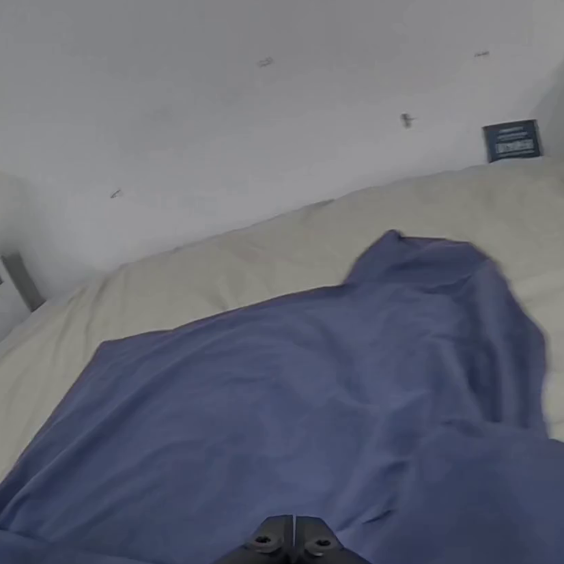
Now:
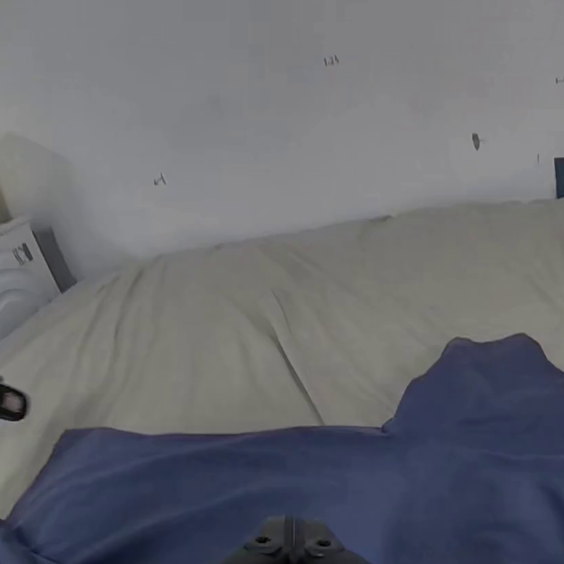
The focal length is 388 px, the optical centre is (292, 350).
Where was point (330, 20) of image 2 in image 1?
[260, 25]
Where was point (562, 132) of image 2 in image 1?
[487, 102]
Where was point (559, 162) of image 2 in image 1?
[488, 130]
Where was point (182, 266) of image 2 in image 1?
[144, 269]
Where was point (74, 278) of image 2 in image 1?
[43, 297]
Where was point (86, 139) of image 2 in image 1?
[43, 162]
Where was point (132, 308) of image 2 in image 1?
[100, 310]
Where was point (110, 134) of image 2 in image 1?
[66, 155]
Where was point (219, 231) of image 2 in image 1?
[176, 234]
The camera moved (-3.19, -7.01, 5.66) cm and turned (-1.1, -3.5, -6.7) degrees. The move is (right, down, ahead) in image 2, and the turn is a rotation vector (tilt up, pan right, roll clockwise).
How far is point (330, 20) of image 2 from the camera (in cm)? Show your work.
Same point in image 1: (260, 25)
Lens distortion: too large to triangulate
Depth ≈ 77.5 cm
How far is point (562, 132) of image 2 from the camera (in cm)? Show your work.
Same point in image 1: (487, 102)
Lens distortion: too large to triangulate
Depth ≈ 76.6 cm
